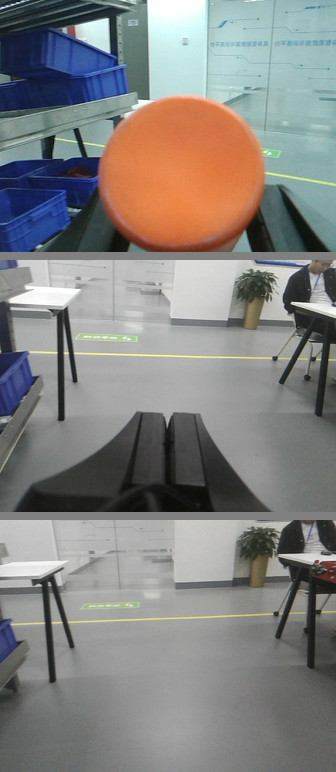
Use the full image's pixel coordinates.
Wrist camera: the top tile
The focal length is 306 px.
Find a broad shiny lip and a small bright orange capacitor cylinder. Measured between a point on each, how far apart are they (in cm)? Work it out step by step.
Broad shiny lip: at (55, 117), depth ≈ 102.6 cm
Small bright orange capacitor cylinder: at (181, 170), depth ≈ 8.0 cm
Difference in the image plane ≈ 43.1 cm
Depth difference = 102.6 - 8.0 = 94.6 cm
Total distance = √(difference in the image plane² + depth difference²) = √(43.1² + 94.6²) = 104.0 cm
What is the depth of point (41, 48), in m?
1.049
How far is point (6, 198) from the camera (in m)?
1.137
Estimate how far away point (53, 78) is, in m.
1.073
